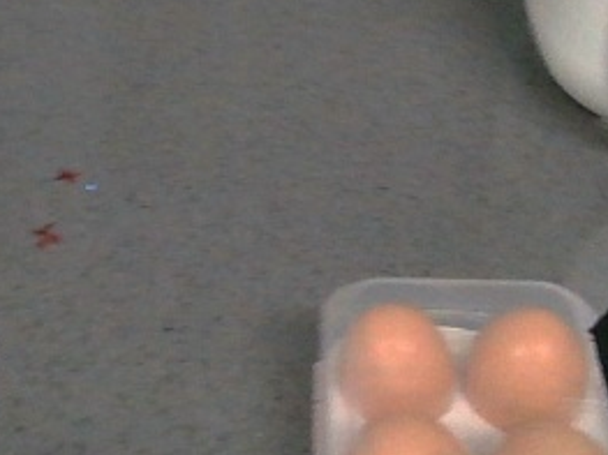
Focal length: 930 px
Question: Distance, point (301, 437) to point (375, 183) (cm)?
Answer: 17 centimetres

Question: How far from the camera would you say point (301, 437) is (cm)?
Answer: 37 centimetres

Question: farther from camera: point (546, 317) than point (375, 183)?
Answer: no

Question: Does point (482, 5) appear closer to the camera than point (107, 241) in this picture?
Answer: no

